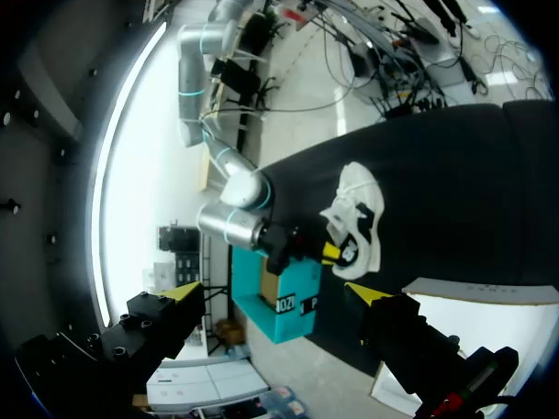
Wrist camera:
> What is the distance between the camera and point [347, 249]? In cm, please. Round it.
42 cm.
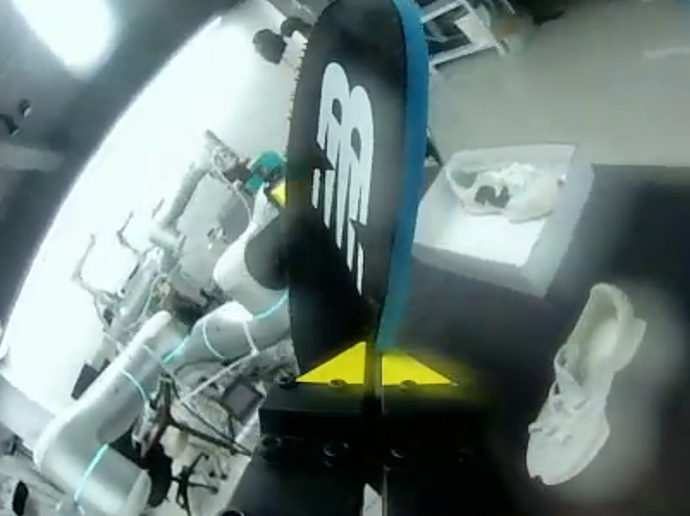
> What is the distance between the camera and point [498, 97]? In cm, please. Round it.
264 cm.
